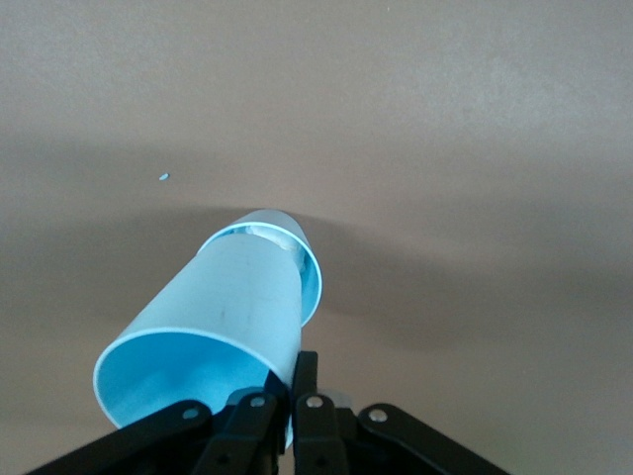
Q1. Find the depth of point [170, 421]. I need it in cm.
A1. 10.6 centimetres from the camera.

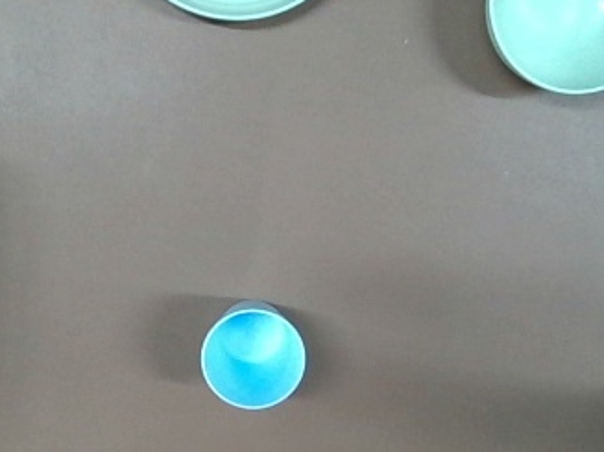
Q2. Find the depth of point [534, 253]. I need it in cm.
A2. 62.4 centimetres from the camera.

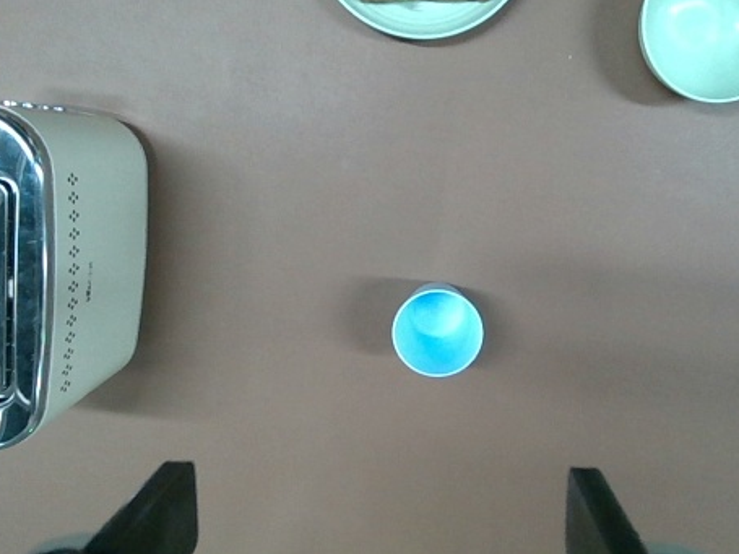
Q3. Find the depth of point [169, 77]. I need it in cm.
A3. 59.4 centimetres from the camera.

